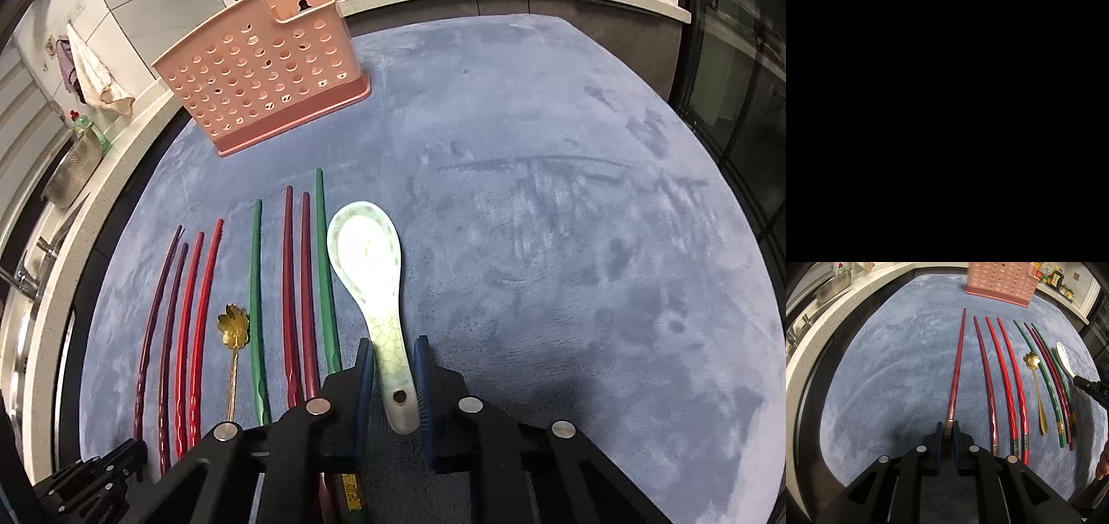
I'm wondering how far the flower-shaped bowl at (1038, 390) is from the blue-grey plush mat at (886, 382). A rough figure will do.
199 mm
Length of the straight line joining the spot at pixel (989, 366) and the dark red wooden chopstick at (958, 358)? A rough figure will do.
39 mm
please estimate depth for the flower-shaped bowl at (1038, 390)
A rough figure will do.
137 mm
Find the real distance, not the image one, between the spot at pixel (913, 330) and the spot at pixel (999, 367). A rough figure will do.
141 mm
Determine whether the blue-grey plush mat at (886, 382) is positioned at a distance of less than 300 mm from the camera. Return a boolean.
true
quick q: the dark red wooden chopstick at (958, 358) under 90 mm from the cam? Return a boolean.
false
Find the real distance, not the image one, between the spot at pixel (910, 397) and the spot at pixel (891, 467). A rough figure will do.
85 mm
